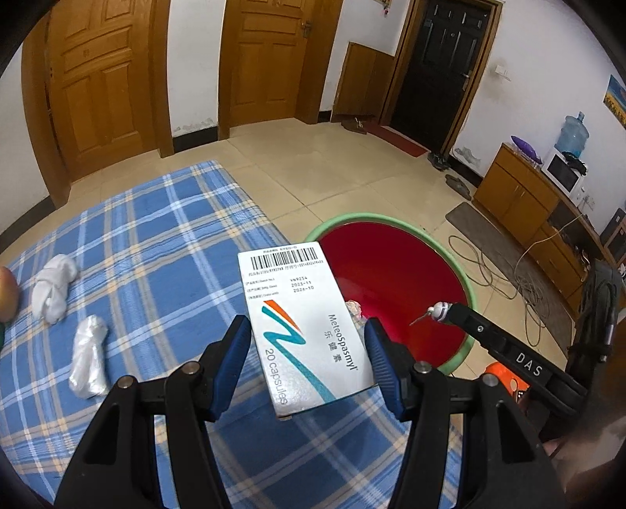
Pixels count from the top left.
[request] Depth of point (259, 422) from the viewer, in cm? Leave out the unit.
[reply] 14.5
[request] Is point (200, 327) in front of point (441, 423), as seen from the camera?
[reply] no
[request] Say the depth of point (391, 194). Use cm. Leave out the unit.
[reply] 142.6
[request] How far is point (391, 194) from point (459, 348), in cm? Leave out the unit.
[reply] 135.5
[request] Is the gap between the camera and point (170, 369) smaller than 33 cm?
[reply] yes
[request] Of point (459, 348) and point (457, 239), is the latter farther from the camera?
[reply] yes
